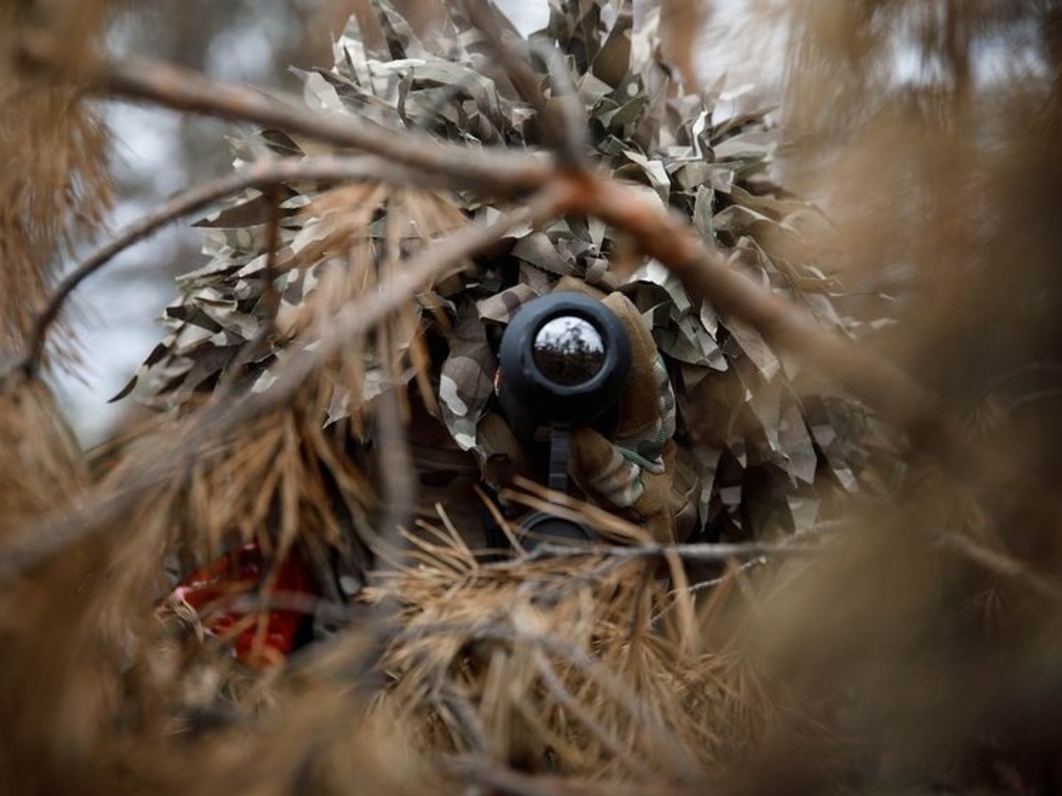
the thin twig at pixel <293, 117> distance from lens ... 48.0 cm
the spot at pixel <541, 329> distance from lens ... 68.2 cm
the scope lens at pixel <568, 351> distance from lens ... 67.8 cm
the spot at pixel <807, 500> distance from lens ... 78.1 cm
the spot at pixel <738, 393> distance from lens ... 76.5 cm
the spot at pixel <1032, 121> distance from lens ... 57.1 cm
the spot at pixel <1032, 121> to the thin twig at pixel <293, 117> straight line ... 28.9 cm
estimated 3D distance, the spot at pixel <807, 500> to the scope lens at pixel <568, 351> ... 18.3 cm
